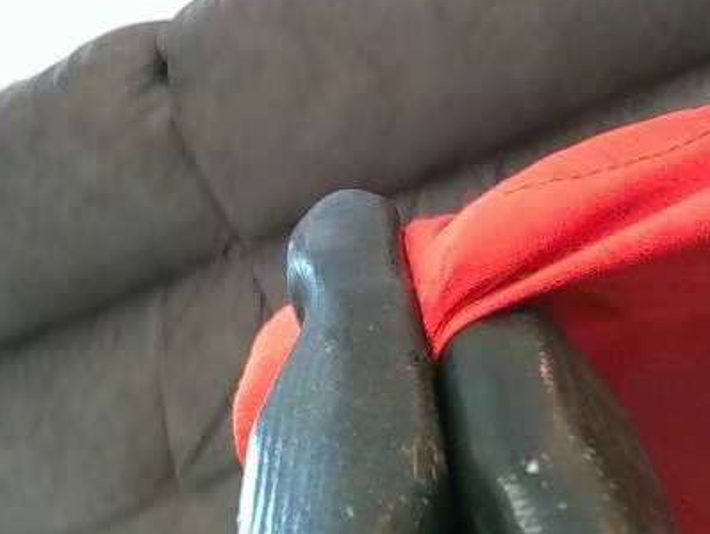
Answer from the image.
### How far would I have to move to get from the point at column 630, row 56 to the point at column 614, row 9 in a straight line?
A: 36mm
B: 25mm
A

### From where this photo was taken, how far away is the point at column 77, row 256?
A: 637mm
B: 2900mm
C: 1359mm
A

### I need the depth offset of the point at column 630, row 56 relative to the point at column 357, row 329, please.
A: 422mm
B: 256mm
A

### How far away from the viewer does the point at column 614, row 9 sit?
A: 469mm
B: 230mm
A

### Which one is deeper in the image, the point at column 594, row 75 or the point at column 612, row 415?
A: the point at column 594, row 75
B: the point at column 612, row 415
A

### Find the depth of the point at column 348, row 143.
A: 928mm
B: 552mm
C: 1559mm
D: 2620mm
B

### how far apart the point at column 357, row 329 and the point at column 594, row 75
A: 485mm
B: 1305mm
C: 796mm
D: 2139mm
A

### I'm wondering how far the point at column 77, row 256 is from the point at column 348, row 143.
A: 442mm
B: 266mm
B

